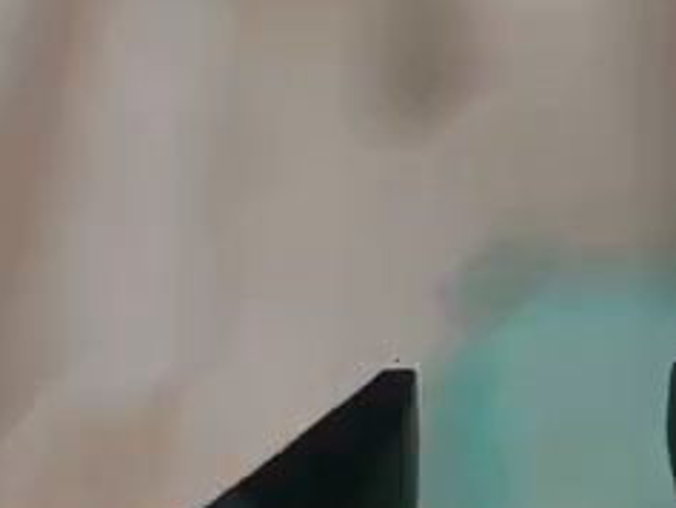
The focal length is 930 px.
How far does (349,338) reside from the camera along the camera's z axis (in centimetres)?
23.8

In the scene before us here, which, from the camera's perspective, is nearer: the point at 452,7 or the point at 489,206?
the point at 489,206

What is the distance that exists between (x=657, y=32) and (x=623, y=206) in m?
0.063

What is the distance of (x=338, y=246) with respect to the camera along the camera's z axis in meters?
0.254

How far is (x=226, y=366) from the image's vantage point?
0.800 feet

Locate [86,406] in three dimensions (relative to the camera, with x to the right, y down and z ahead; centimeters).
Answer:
(-6.4, 4.0, 25.0)

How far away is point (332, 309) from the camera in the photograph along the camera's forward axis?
24.4cm

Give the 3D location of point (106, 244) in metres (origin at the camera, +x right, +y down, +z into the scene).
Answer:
(-0.066, -0.003, 0.278)

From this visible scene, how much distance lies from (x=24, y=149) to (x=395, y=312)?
14.3 centimetres

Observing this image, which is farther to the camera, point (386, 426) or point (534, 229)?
point (534, 229)

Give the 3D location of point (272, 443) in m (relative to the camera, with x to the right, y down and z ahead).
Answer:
(-0.015, 0.046, 0.229)

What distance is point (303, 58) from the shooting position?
29.6 centimetres

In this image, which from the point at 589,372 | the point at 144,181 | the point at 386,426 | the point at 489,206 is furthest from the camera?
the point at 144,181

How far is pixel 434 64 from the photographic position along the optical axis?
0.279 m

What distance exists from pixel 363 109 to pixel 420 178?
3.3 centimetres

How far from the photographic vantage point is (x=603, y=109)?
9.96 inches

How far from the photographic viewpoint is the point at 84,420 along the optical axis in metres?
0.248

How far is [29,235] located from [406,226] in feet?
0.381

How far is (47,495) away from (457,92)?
0.155 meters

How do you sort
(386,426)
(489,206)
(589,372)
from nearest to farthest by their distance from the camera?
1. (386,426)
2. (589,372)
3. (489,206)

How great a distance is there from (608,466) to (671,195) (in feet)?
0.246

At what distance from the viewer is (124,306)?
0.264m

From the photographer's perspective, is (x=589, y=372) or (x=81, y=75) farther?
(x=81, y=75)
